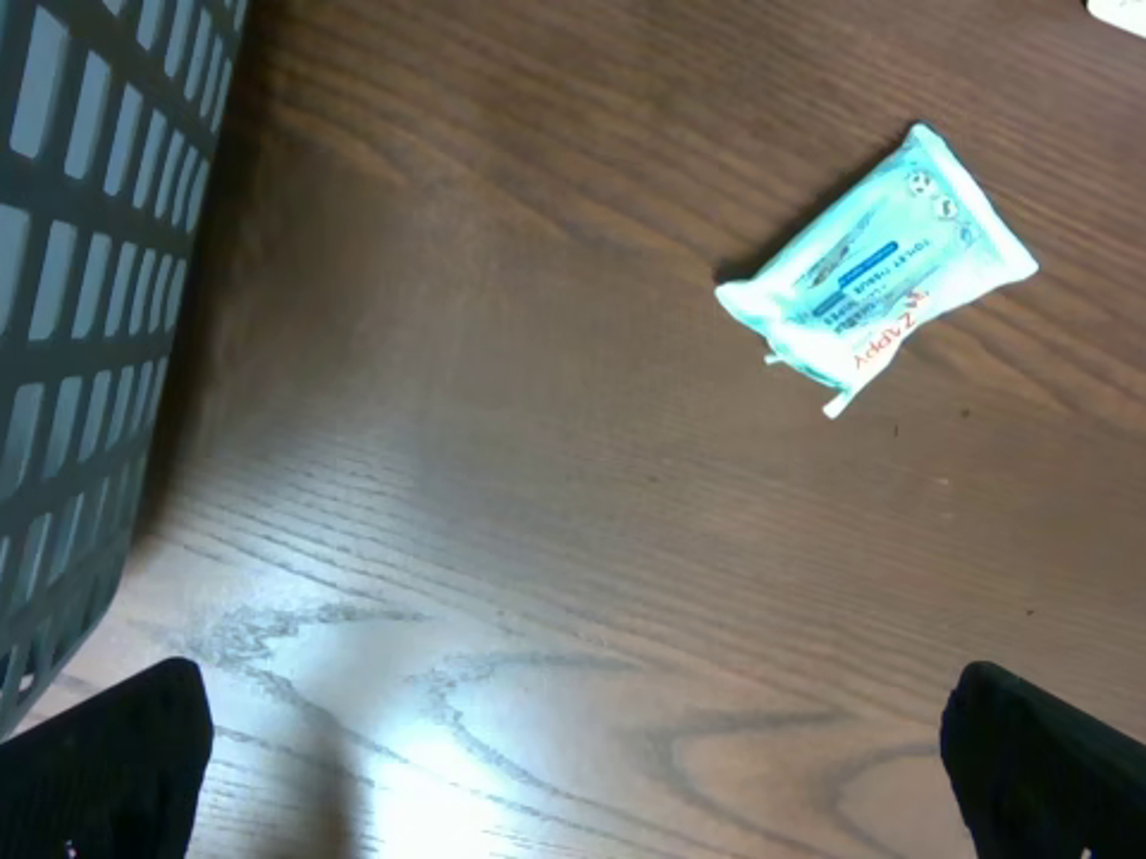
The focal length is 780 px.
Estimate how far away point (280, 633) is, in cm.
34.4
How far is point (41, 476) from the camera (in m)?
0.192
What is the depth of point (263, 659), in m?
0.344
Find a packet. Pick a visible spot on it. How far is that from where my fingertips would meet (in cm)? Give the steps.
Where the fingertips would meet: pixel (562, 705), depth ≈ 9.5 cm
Packet: pixel (908, 249), depth ≈ 34.1 cm
Ahead = object depth - fingertip depth = 34.1 - 9.5 = 24.6 cm
Right of the fingertips ≈ 15.0 cm
Down from the fingertips ≈ -11.4 cm
Distance = sqrt(ahead^2 + right^2 + down^2) = sqrt(24.6^2 + 15.0^2 + (-11.4)^2) = 31.0 cm
